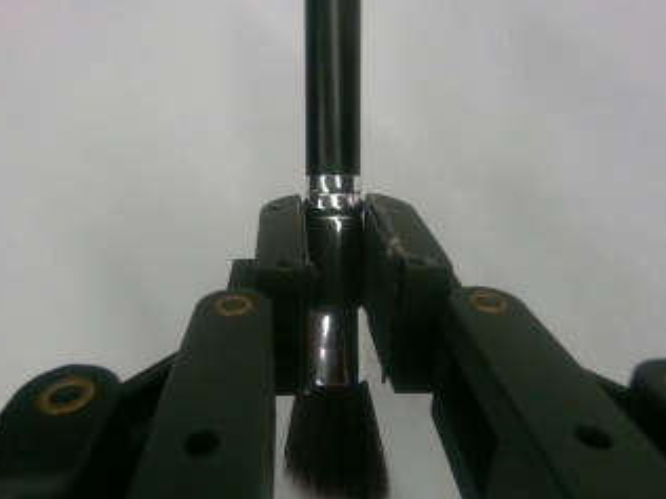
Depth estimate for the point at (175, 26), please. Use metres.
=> 0.182 metres
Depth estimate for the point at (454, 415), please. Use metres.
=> 0.073 metres
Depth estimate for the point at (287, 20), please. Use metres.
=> 0.175 metres
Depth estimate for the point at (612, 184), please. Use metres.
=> 0.151 metres
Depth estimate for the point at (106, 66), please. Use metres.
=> 0.185 metres
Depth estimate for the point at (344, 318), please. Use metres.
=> 0.093 metres
